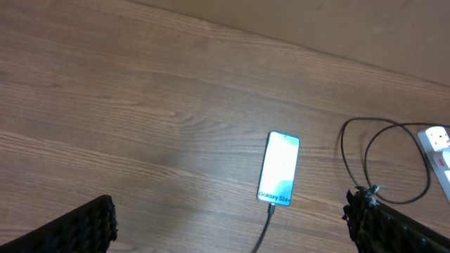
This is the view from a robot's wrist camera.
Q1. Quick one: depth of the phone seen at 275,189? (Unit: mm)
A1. 502

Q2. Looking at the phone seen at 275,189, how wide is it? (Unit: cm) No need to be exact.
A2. 8

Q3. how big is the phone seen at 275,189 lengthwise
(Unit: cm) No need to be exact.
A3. 16

